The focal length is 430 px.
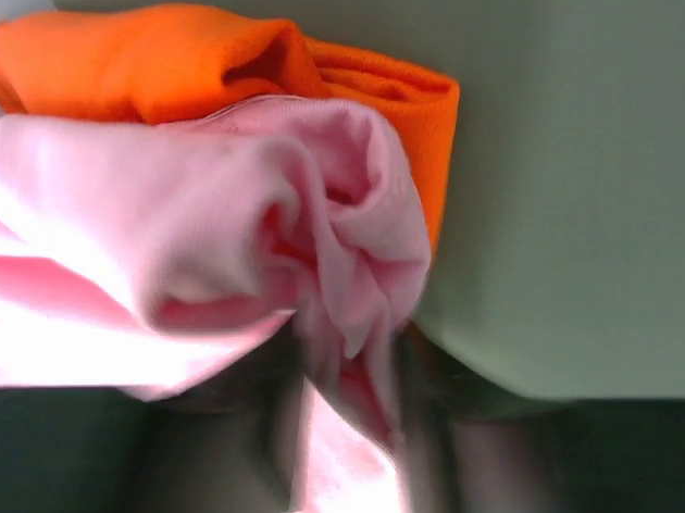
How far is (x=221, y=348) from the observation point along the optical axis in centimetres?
12.6

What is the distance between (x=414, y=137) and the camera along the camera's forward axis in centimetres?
9.7

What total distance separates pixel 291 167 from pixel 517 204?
0.182ft

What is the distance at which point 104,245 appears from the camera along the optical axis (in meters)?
0.108

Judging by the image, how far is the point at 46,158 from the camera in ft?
0.374

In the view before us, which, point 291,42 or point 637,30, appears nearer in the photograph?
point 637,30

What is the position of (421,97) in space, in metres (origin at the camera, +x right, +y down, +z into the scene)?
(0.018, -0.036, 0.096)

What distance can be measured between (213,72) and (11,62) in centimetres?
7.8

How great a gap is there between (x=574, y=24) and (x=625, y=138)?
24 mm

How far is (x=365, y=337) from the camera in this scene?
114 mm

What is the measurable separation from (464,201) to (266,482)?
8.0 cm

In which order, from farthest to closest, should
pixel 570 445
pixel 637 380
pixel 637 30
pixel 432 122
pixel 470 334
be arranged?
pixel 470 334
pixel 637 380
pixel 432 122
pixel 637 30
pixel 570 445

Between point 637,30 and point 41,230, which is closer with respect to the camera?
point 637,30

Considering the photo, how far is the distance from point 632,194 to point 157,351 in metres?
0.136

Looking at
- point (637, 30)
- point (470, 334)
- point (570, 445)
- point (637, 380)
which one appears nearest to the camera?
point (570, 445)

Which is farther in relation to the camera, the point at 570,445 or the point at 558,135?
the point at 558,135

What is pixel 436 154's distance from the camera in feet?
0.326

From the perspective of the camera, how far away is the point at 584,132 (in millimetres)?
85

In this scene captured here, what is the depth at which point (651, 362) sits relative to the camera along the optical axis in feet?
0.358

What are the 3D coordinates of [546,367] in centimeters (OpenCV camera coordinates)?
(6.4, 3.5, 13.2)

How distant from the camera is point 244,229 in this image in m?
0.100

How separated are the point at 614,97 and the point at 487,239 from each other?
46 mm

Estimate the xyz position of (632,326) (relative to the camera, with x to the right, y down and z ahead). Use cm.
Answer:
(7.4, 1.8, 10.6)
